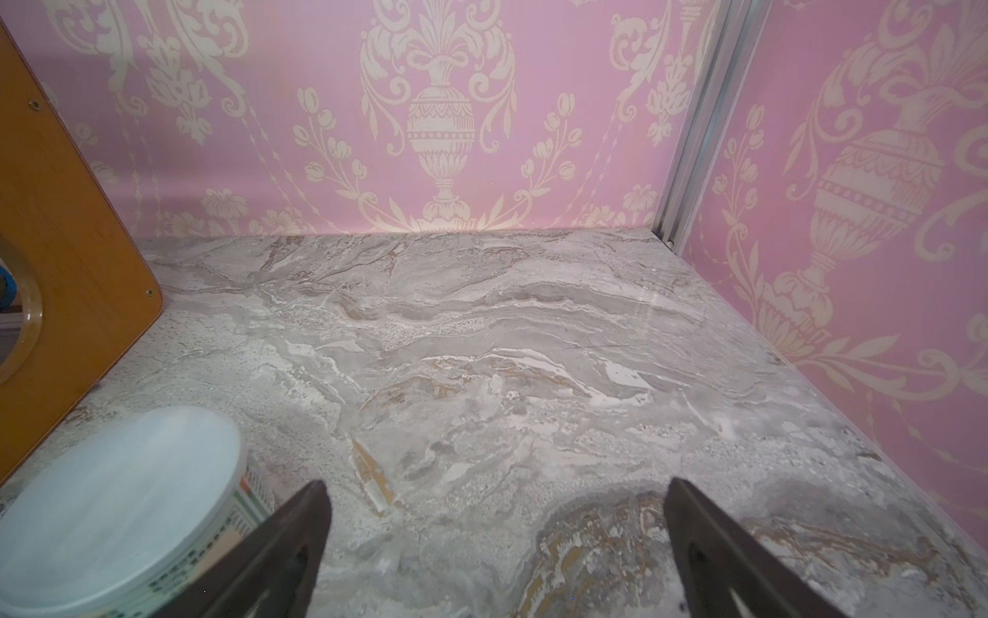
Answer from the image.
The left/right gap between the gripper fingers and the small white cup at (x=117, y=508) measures 128 millimeters to the left.
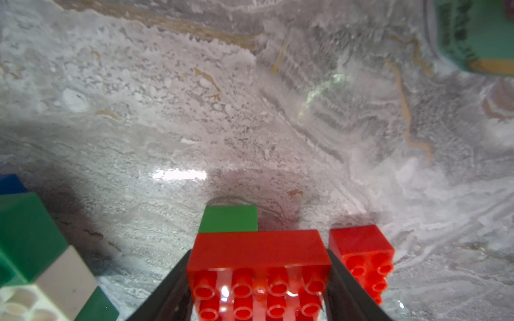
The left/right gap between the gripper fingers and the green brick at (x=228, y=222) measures 17 millimeters to the left.
